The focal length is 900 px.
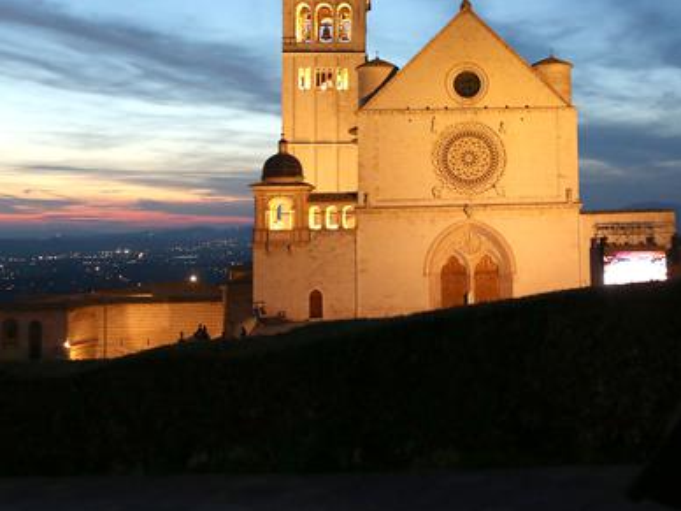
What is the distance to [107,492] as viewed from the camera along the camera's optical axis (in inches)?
287

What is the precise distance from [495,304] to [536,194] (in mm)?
28791

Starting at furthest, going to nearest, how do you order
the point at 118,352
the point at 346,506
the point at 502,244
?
the point at 118,352 > the point at 502,244 > the point at 346,506

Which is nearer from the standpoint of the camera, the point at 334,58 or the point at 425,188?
the point at 425,188

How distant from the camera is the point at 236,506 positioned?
6358mm

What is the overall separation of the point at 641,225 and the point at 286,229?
1494 centimetres

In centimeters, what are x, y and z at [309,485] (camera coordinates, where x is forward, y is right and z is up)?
(686, -22, -172)

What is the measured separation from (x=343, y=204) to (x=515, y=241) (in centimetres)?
783

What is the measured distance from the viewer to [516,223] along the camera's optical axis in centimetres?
3586

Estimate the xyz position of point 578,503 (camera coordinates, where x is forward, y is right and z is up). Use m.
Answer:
(5.69, 1.50, -1.56)

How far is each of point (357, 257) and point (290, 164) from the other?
555 cm

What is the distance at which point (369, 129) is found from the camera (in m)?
36.3

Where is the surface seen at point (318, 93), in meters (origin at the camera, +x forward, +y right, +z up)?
(48.48, -1.19, 8.80)

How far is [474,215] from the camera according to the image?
3589 centimetres

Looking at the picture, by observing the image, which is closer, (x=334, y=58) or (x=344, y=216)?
(x=344, y=216)

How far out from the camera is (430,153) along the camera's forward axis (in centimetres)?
3617

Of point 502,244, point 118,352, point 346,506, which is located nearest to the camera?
point 346,506

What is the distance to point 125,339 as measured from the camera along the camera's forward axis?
42581mm

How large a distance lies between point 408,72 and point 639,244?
11956 mm

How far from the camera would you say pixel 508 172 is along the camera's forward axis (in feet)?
118

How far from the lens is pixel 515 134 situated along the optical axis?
35.9 metres

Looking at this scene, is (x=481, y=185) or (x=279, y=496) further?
(x=481, y=185)

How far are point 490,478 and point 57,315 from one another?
35.6 meters
